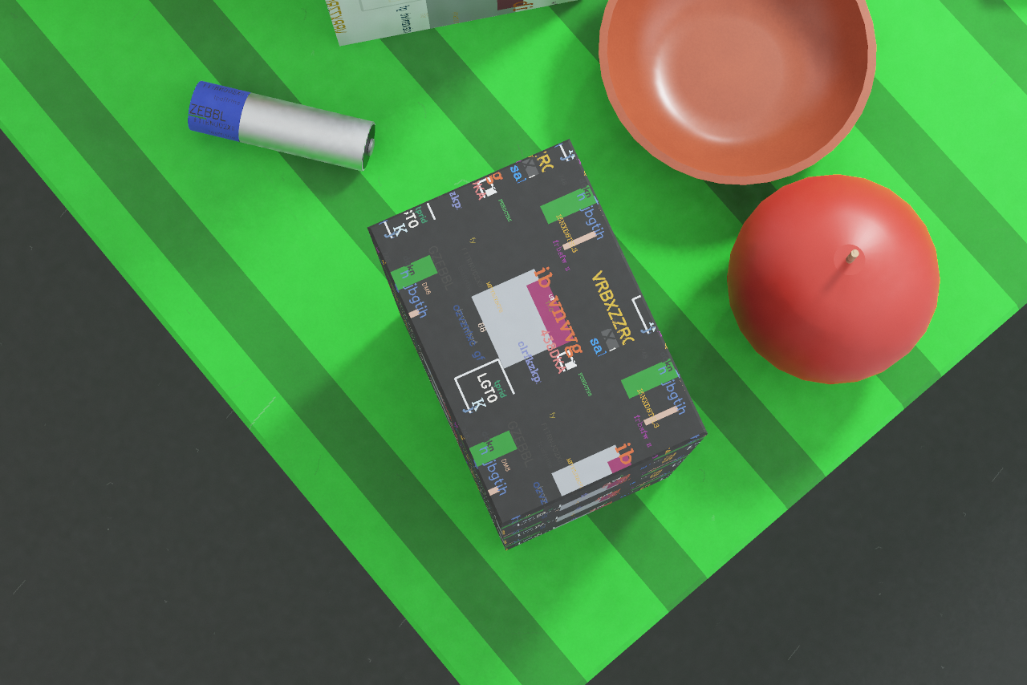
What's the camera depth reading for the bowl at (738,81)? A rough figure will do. approx. 67 centimetres
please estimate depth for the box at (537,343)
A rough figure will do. approx. 52 centimetres
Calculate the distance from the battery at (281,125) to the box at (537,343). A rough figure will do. approx. 18 centimetres
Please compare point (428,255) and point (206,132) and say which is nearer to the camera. point (428,255)
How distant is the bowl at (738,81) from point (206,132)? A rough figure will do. approx. 19 centimetres
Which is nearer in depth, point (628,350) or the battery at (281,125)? point (628,350)
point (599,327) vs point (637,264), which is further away point (637,264)
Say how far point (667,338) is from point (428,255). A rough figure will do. approx. 16 centimetres
